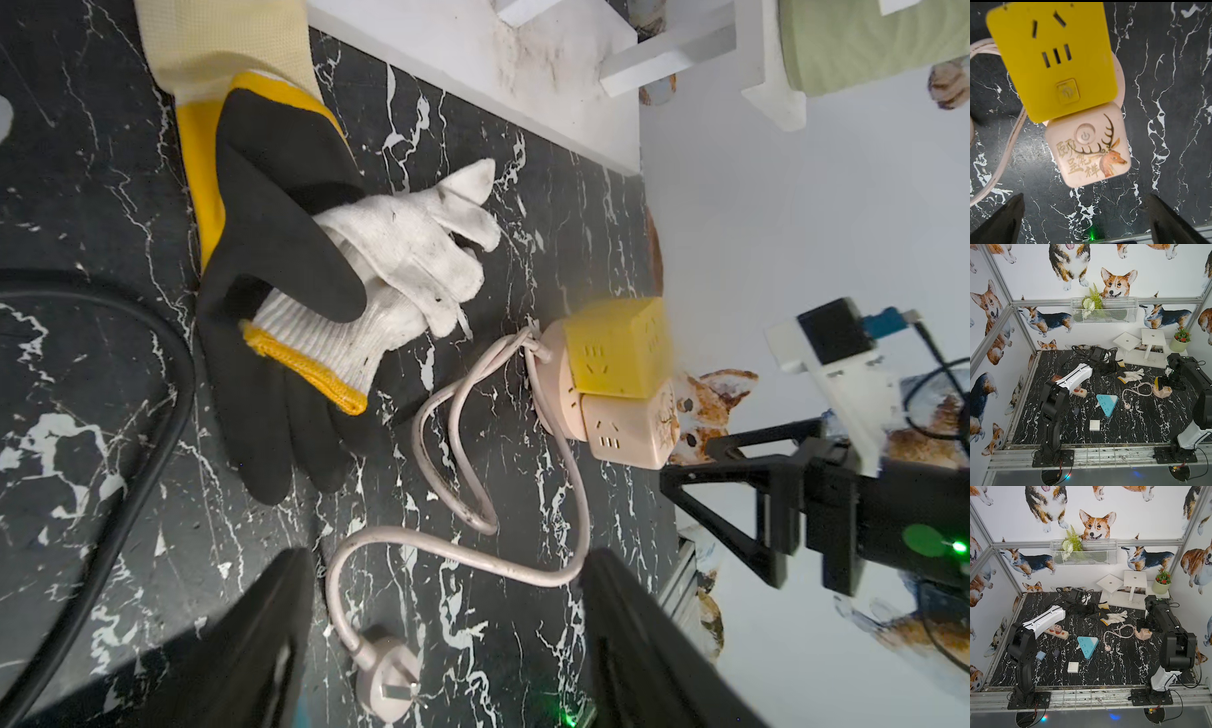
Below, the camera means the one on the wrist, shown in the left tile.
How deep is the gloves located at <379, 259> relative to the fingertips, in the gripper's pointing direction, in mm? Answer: 168 millimeters
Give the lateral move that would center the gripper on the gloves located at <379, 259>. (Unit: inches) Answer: 1.5 inches left
